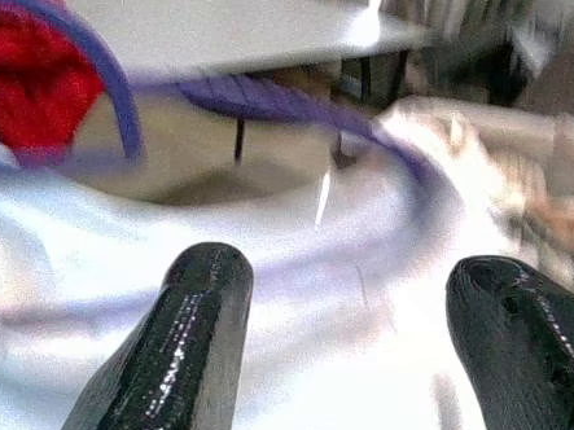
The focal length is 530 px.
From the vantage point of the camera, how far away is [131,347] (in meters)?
0.066

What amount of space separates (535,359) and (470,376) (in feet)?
0.090

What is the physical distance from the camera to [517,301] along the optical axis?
76mm

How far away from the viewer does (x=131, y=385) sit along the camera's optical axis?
6.0cm

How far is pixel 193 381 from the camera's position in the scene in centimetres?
6.3

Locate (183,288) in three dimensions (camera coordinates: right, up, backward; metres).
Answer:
(-0.015, -0.011, -0.077)

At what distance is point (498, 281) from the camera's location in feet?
0.271

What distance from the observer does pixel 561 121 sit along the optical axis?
0.903 meters

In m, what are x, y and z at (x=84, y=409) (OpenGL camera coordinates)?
(-0.023, -0.022, -0.060)

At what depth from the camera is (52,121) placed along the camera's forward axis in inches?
24.53

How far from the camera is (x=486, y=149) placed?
78.5 cm

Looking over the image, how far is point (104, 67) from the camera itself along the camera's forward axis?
16.9cm

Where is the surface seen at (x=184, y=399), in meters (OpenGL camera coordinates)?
(-0.012, -0.021, -0.061)
